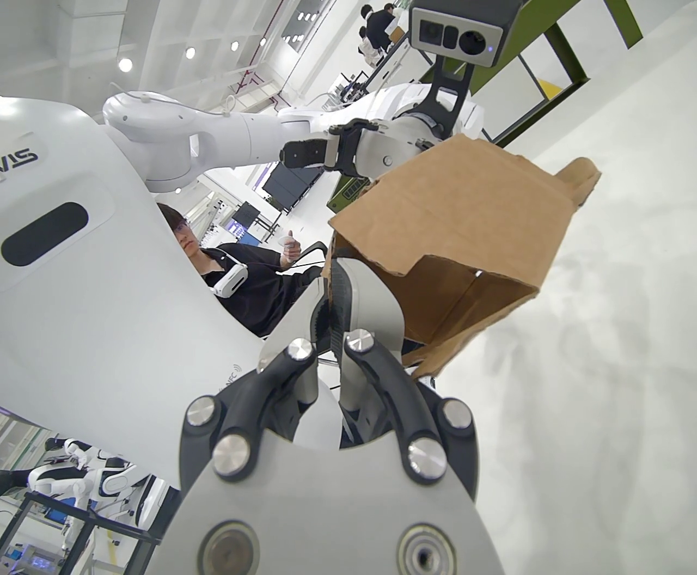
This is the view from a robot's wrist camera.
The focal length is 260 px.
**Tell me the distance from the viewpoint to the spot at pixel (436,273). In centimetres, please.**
16.7 cm

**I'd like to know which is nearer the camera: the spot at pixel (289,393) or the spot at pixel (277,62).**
The spot at pixel (289,393)

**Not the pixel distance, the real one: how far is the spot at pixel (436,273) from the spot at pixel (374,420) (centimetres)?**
11.3 cm

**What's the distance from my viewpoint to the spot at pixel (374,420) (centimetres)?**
7.8 cm

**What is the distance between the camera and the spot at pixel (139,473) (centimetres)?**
215.3 cm

